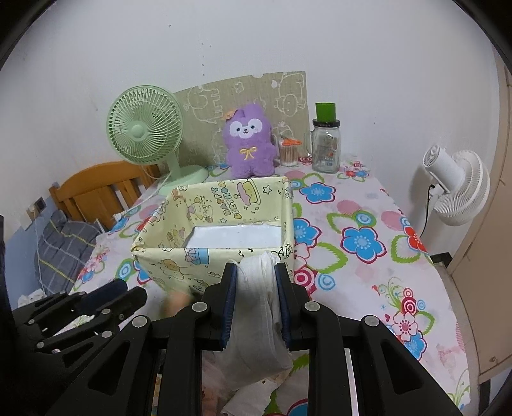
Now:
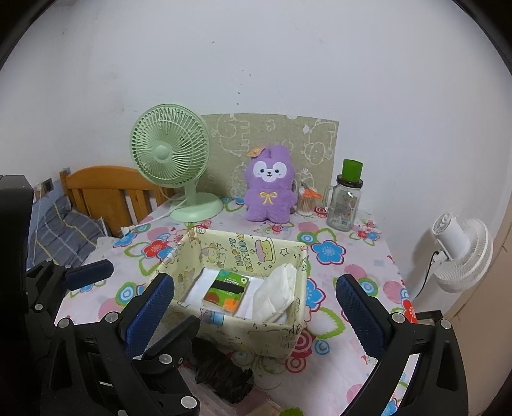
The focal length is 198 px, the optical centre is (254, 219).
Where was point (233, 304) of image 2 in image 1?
hidden
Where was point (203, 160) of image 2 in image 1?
[178, 129]
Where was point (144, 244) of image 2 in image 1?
[136, 223]
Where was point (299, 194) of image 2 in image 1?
[280, 146]
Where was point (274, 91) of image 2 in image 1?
[236, 55]
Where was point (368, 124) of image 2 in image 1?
[336, 69]
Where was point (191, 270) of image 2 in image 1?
[181, 229]
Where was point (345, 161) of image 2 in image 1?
[317, 104]
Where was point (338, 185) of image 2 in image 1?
[315, 128]
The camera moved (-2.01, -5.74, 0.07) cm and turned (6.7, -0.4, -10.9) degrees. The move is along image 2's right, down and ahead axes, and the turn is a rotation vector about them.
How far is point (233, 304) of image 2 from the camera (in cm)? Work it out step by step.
Match in image 1: hidden, so can't triangulate
Depth ~ 27.4 cm
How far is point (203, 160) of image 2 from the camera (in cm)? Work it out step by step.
Match in image 1: (178, 129)
Lens distortion: too large to triangulate
Depth ~ 43.9 cm
